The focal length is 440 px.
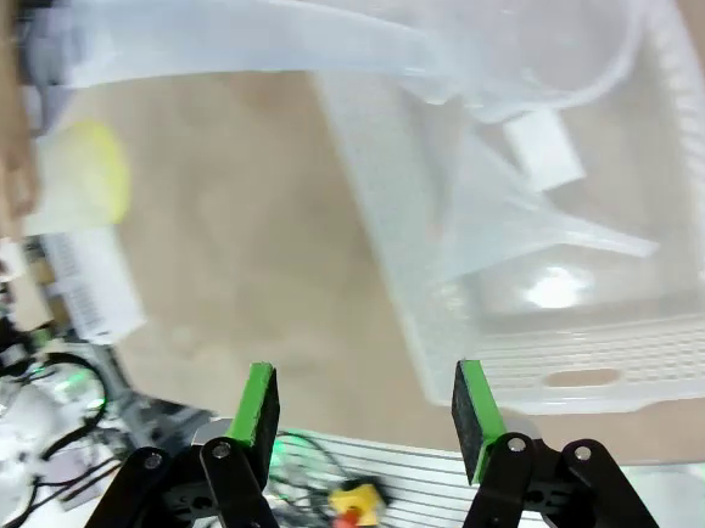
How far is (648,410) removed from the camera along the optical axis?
0.278 meters

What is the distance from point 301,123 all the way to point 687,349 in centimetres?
36.9

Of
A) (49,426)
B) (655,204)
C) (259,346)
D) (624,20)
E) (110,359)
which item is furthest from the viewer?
(110,359)

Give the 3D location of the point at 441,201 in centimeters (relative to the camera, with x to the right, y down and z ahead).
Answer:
(6.8, -4.8, 33.2)

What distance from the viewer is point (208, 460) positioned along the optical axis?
0.093 meters

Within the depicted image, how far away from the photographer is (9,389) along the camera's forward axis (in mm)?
559

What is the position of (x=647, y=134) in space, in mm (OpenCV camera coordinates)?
(188, -83, 229)

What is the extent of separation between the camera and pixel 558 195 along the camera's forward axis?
279 mm

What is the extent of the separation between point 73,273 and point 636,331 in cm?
93.4

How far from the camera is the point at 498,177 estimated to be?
30.0 centimetres

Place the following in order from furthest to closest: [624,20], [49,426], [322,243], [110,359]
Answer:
1. [110,359]
2. [49,426]
3. [322,243]
4. [624,20]

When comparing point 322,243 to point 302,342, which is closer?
point 322,243

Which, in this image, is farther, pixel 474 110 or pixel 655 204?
pixel 474 110

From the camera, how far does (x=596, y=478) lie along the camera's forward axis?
0.082 metres

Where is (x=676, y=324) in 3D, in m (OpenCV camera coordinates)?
(0.230, 0.042, 0.251)

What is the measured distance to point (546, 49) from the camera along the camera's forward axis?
0.248 m

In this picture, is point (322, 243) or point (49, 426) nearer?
point (322, 243)

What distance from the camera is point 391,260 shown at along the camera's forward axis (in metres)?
0.288

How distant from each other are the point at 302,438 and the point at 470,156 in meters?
0.677

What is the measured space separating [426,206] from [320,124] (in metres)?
0.122

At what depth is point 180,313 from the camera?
2.060 ft

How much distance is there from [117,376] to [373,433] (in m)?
1.608

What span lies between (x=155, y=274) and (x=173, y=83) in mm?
303
